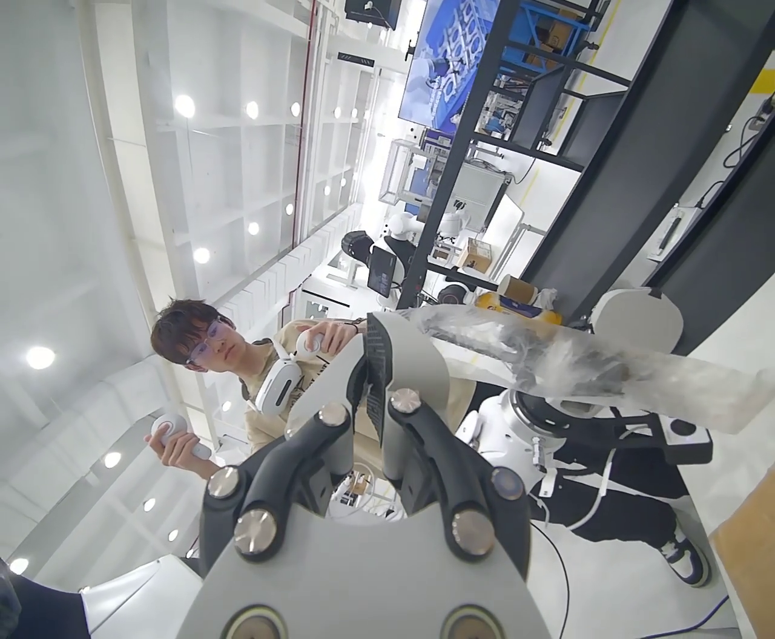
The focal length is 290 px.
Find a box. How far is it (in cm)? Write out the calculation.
Location: (477, 256)
Opposite edges: (462, 251), (491, 260)
Size in pixels = √((491 − 462)² + (260 − 251)²) = 30 px
Physical size ≈ 15.7 cm
Distance = focal length × physical size / size in pixels = 290 × 15.7 / 30 = 151.8 cm
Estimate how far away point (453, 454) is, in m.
0.072
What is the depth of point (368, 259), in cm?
147.7
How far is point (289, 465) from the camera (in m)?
0.069
